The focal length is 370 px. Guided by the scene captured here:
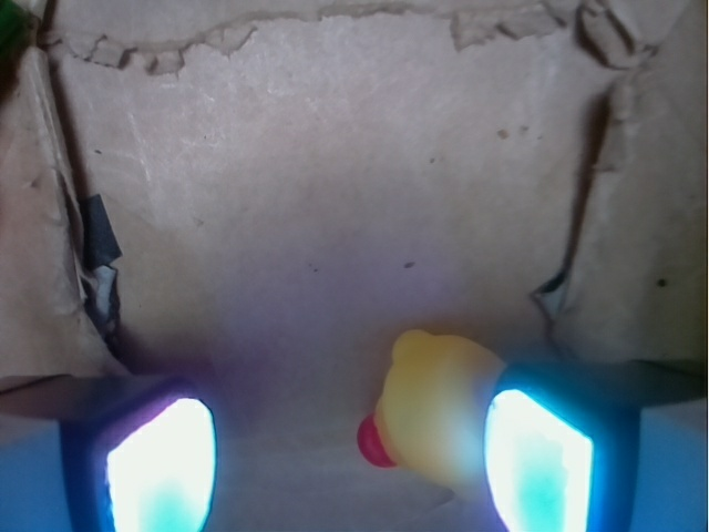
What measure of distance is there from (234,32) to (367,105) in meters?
0.03

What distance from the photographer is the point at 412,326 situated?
0.265 ft

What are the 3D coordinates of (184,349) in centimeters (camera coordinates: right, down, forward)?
(-3.4, 1.7, 8.1)

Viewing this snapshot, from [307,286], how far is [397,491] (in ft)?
0.18

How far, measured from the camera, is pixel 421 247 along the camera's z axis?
0.251 feet

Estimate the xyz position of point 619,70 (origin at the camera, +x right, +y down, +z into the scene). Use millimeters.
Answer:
(56, -40, 66)

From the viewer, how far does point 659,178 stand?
7.1 cm

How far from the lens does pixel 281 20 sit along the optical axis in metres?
0.07

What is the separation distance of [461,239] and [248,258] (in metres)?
0.04

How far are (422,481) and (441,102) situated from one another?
0.09 meters

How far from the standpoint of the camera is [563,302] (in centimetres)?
7.8

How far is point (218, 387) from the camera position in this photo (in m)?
0.08

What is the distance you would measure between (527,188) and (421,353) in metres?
0.04

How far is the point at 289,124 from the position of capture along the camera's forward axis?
7.0 cm

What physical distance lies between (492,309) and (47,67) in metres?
0.10

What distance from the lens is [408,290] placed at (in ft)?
0.26

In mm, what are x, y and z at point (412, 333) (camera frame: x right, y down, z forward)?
(16, 13, 79)

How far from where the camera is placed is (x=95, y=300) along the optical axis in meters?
0.08
